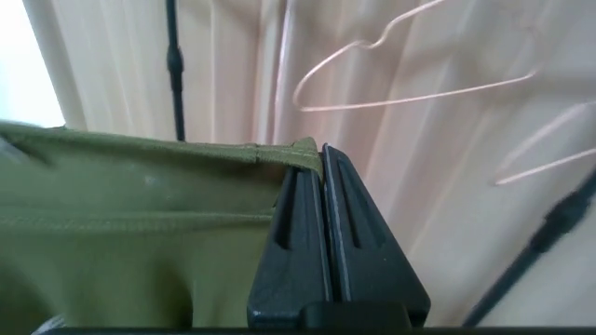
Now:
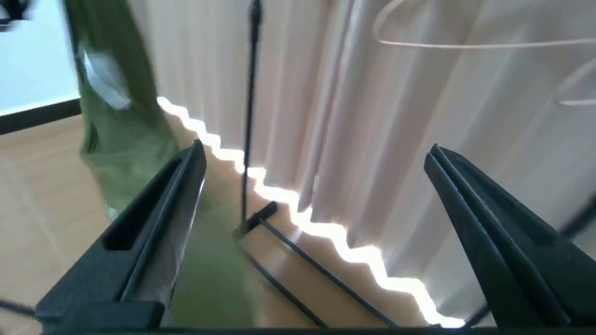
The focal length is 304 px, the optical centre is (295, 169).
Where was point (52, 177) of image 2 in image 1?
out of view
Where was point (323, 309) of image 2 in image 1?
out of view
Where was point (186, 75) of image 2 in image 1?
[111, 120]
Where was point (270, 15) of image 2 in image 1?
[194, 57]
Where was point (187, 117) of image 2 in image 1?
hidden
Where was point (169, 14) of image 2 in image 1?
[81, 57]
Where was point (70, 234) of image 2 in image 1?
out of view
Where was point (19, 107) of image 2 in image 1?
out of view
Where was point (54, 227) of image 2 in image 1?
out of view
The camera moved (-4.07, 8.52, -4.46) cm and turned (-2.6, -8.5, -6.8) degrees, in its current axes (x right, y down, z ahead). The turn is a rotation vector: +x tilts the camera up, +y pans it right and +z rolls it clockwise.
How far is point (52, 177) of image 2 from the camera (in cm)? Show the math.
Match in image 1: out of view, so can't triangulate
Depth by eye ≈ 127.6 cm
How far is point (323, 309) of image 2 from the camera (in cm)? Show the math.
Match in image 1: out of view, so can't triangulate
Depth by eye ≈ 97.5 cm
